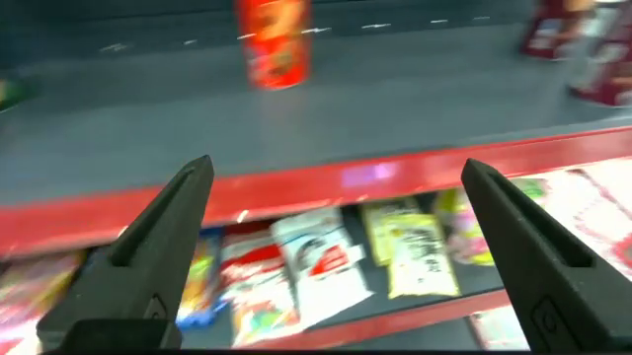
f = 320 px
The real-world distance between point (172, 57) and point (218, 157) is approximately 26.1 centimetres.
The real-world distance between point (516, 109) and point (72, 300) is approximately 41.7 centimetres.
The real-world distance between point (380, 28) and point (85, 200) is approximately 48.0 centimetres.
